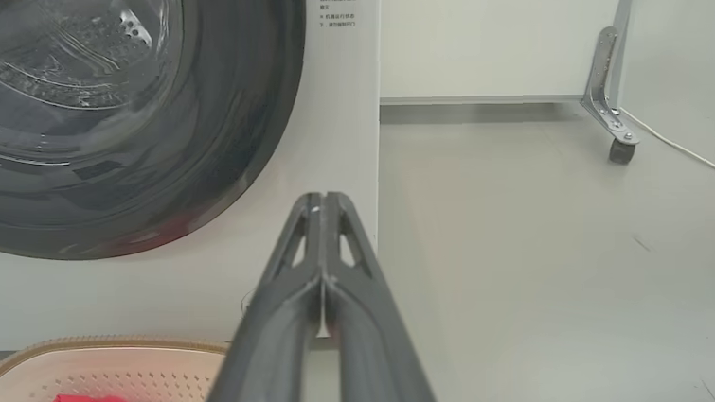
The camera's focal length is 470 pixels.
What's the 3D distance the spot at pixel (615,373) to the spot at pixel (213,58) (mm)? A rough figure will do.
602
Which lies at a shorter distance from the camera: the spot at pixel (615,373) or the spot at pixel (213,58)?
spot at pixel (213,58)
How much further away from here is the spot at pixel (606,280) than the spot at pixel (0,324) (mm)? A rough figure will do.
163
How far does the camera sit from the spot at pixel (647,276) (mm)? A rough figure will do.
733
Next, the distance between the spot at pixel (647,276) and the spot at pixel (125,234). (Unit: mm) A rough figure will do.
744
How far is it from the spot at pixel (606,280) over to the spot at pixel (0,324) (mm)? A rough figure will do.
858
